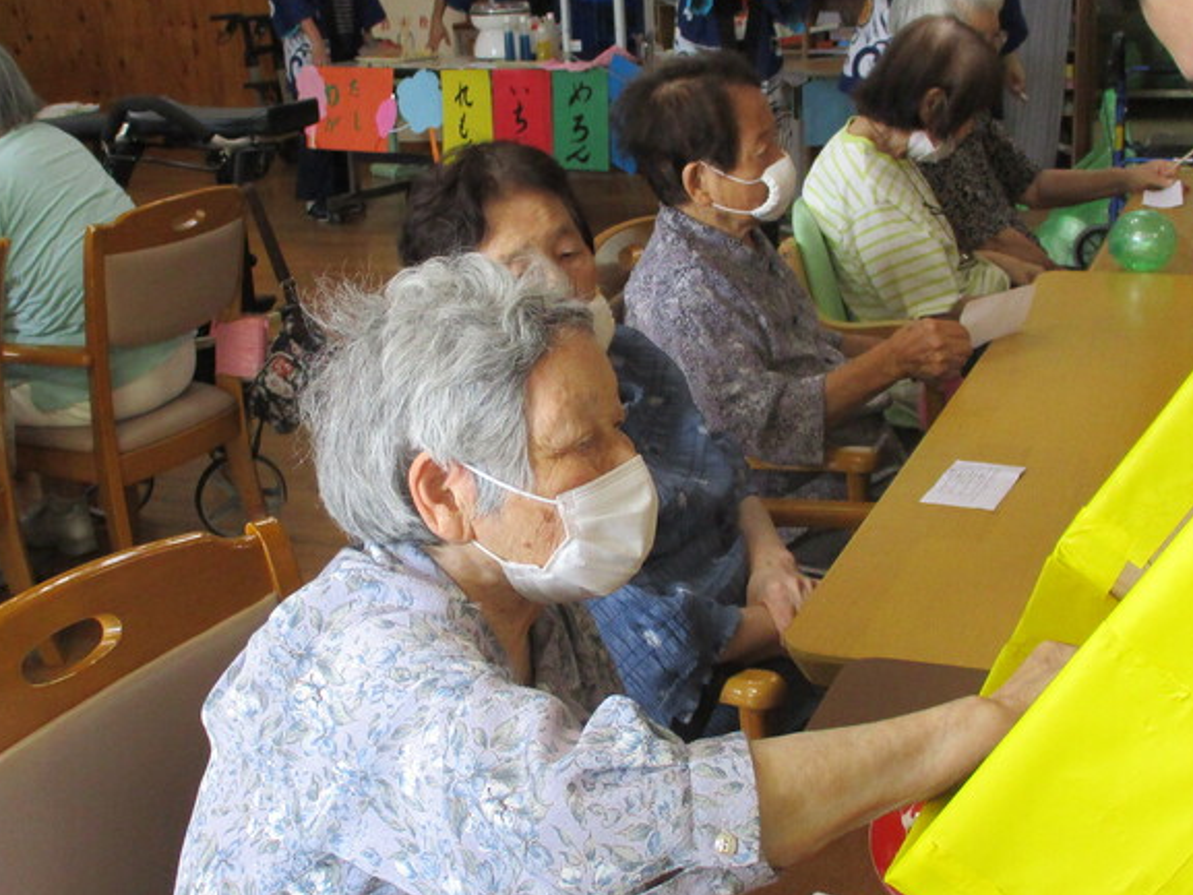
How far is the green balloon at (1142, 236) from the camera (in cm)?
278.3
